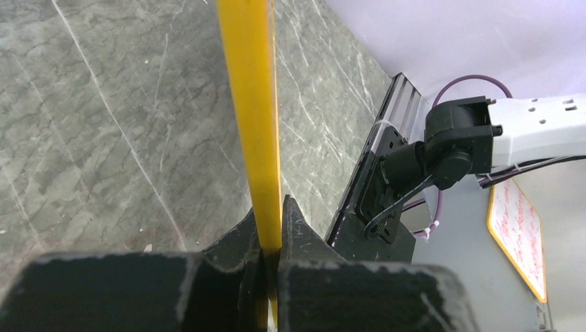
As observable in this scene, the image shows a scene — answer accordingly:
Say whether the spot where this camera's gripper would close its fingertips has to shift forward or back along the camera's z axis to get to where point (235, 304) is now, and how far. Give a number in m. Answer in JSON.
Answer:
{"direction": "back", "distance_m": 0.097}

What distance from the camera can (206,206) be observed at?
0.259 metres

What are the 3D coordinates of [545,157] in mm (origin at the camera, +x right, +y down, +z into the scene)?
(262, -11, 305)

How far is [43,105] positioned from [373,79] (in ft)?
1.558

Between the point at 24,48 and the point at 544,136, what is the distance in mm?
457

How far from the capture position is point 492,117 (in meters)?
0.312

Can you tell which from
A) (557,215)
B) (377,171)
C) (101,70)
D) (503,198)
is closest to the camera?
(101,70)

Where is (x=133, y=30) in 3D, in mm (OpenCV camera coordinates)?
(-151, -130, 280)

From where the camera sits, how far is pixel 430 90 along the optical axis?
631 mm

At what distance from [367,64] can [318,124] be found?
0.748 feet

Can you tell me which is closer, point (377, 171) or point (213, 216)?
point (213, 216)

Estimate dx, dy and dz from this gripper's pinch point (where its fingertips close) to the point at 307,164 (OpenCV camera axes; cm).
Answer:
(2.5, -2.1, 20.4)

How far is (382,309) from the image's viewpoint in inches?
1.21

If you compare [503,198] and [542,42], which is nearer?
[542,42]

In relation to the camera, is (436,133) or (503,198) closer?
(436,133)

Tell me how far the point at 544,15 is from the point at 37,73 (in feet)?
2.197

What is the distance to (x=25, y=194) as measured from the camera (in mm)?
189

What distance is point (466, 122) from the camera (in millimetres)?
320

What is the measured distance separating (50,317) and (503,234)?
0.762 meters

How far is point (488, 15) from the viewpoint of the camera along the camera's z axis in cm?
50.3

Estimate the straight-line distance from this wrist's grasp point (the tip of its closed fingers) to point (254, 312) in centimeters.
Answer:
8.8

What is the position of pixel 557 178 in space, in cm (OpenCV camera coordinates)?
(69.8, 2.7, 77.6)

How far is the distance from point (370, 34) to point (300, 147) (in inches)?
13.75

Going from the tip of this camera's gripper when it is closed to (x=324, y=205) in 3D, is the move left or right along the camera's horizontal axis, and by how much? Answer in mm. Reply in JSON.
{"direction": "right", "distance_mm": 43}

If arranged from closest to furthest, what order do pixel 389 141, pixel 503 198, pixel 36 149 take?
pixel 36 149, pixel 389 141, pixel 503 198

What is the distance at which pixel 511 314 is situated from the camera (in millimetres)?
524

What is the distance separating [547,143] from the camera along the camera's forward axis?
0.295 metres
